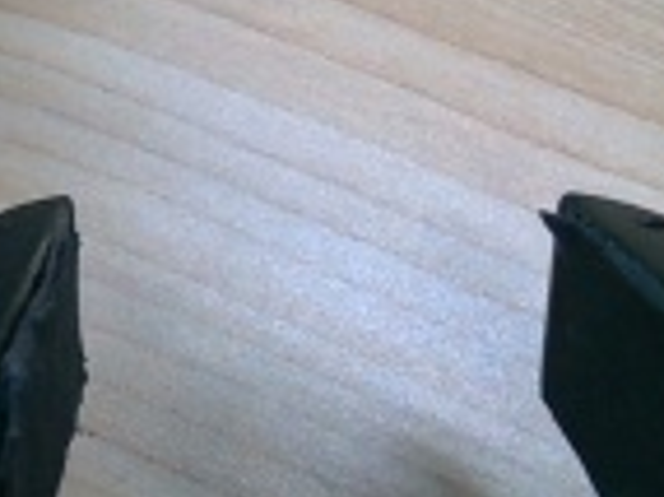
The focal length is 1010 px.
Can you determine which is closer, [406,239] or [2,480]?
[2,480]

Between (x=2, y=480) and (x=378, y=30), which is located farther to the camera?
(x=378, y=30)

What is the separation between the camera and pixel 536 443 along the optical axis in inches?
5.05

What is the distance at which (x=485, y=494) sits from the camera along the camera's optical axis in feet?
0.410

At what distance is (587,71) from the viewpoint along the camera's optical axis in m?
0.154

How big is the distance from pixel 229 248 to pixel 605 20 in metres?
0.070

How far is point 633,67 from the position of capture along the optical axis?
6.12 inches

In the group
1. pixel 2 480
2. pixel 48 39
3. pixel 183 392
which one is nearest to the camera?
pixel 2 480

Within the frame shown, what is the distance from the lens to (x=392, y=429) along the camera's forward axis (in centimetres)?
12.7

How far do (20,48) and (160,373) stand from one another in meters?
0.055

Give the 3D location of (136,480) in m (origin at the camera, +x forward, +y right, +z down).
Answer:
(0.121, -0.024, 0.028)

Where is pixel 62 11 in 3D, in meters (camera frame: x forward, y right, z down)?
(0.150, -0.041, -0.036)

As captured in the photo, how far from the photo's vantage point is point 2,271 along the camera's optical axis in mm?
81

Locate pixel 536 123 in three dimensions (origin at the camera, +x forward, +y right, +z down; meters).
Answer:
(0.149, 0.029, -0.018)

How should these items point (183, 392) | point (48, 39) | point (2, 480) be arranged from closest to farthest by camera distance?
1. point (2, 480)
2. point (183, 392)
3. point (48, 39)

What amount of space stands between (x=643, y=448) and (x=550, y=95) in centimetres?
7.9

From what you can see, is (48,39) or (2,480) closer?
(2,480)

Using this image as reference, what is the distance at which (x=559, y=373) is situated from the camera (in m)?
0.099

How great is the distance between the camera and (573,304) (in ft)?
0.311

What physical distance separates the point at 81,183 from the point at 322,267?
0.035 m

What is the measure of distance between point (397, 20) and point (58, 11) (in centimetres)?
5.2

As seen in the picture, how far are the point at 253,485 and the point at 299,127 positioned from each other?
0.169 feet

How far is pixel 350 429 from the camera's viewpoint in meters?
0.126
